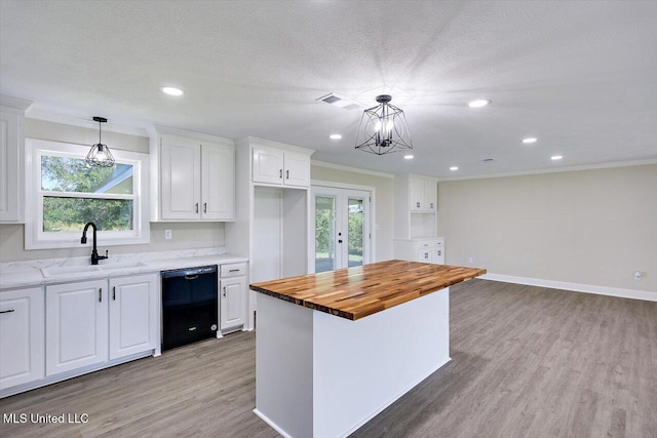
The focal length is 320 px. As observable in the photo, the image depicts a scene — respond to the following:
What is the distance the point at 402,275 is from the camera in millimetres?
2656

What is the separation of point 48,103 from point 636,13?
161 inches

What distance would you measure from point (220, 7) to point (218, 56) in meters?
0.48

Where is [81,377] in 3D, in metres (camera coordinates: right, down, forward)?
(-2.16, 1.39, 2.81)

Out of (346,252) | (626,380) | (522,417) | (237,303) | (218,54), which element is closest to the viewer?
(218,54)

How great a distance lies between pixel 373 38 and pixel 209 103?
1.60 meters

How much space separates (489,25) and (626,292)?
245 inches

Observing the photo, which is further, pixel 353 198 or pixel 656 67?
pixel 353 198

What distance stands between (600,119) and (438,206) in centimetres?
477

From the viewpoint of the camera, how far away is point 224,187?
3.98 meters

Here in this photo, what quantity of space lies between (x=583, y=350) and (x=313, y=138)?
375 cm

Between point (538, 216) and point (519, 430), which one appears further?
point (538, 216)

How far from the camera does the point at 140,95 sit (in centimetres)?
259

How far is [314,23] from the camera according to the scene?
162cm

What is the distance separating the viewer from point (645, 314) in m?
4.57

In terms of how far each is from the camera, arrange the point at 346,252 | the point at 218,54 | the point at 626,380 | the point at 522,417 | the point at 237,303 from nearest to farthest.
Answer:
the point at 218,54 < the point at 522,417 < the point at 626,380 < the point at 237,303 < the point at 346,252

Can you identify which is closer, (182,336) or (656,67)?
(656,67)

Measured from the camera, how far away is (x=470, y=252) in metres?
7.33

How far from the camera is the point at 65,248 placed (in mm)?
3148

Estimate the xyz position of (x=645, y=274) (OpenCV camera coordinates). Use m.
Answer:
(5.28, 0.92, 5.35)

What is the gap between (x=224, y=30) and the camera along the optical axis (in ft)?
5.52

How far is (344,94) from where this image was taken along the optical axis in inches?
99.1

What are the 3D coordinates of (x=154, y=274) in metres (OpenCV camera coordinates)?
(-1.72, 0.55, 3.18)
